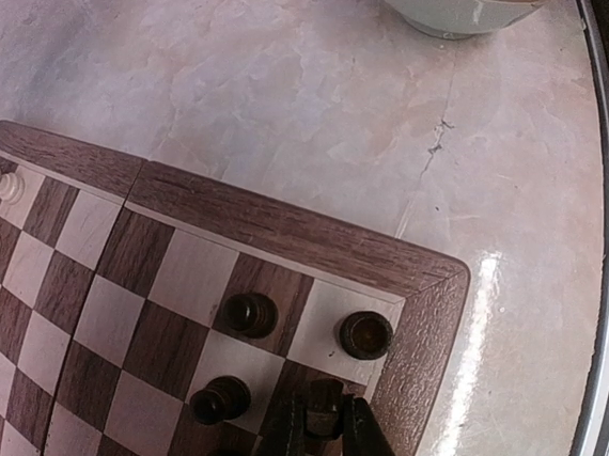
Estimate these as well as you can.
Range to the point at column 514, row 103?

17.5cm.

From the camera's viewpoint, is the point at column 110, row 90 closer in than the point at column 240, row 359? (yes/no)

No.

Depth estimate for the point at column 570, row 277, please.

14.6cm.

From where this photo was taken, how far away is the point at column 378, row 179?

16.9cm.

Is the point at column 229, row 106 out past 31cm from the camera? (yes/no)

No.

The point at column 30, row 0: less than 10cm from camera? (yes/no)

No.

